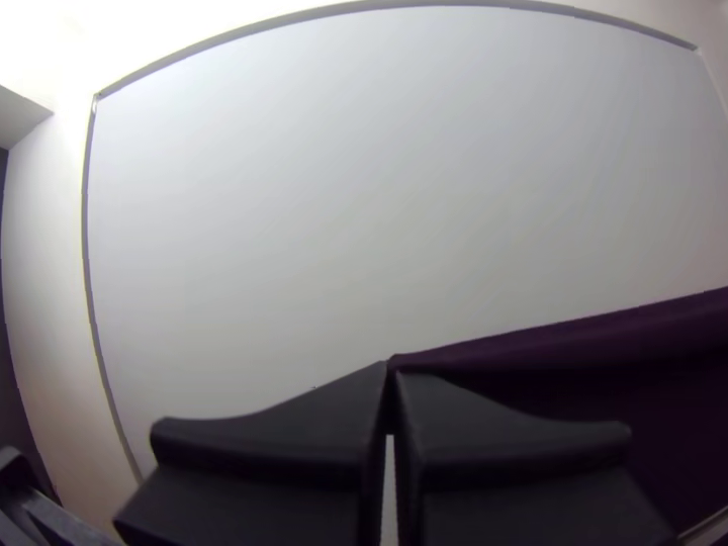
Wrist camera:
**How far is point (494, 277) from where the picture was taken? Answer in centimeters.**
48.6 centimeters

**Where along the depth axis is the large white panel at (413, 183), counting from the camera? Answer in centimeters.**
49.7 centimeters

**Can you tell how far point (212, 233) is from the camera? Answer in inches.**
20.9 inches

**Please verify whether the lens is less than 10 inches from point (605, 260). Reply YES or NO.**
NO

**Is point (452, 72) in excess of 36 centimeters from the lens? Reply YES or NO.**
YES

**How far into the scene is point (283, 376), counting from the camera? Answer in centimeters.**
51.9 centimeters

